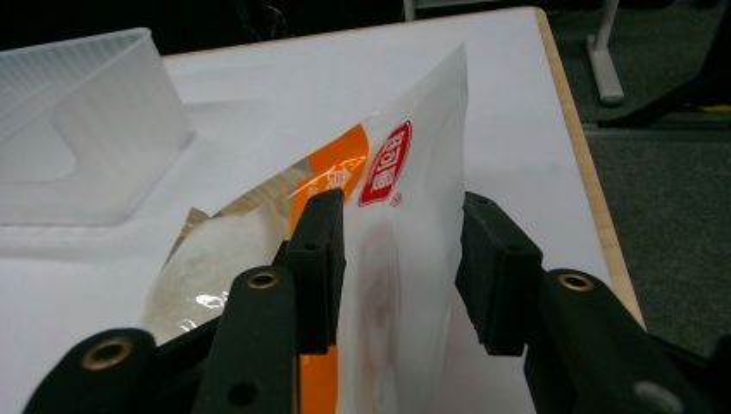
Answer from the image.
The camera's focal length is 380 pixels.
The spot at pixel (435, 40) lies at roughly 38.7 cm from the camera.
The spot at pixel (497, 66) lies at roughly 32.7 cm from the camera.
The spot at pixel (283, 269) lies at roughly 7.3 cm from the camera.
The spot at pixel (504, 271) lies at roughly 7.3 cm from the camera.
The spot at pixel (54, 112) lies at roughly 22.3 cm from the camera.
